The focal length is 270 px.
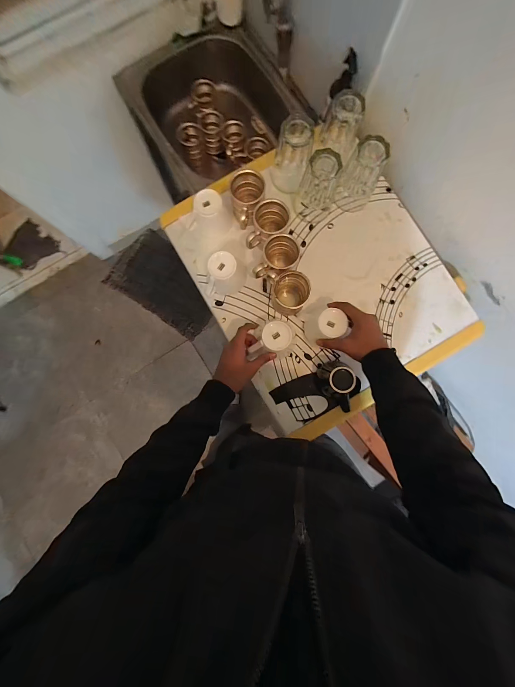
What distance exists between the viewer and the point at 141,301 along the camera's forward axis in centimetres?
155.3

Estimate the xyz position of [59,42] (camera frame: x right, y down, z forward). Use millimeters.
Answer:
(-608, -926, 824)

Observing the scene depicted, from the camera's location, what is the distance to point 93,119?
109.1 centimetres

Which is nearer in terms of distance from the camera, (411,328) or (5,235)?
(411,328)

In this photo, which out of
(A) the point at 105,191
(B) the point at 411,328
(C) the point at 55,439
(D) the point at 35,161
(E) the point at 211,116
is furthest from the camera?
(C) the point at 55,439

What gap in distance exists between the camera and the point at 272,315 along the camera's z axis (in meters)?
0.610

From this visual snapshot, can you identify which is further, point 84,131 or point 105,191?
point 105,191

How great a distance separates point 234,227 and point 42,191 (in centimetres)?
105.0

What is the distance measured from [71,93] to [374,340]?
4.551ft

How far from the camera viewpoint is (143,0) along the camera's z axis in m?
0.743

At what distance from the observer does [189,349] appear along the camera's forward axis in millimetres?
1443

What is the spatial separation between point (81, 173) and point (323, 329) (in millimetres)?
1364

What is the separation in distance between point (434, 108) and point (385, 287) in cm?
36.0

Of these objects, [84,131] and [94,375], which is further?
[94,375]

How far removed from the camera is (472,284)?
637 mm

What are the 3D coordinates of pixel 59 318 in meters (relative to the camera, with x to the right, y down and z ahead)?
(-1.060, -0.132, 1.432)

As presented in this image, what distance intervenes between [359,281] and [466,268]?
0.893ft

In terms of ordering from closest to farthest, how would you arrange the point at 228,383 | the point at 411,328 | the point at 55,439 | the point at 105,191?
the point at 228,383
the point at 411,328
the point at 105,191
the point at 55,439

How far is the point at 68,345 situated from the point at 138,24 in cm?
129.1

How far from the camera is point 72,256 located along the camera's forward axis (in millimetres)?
1589

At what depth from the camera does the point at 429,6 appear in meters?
0.457

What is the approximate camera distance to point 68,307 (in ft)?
4.742

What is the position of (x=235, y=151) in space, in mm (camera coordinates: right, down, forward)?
(-69, -596, 834)
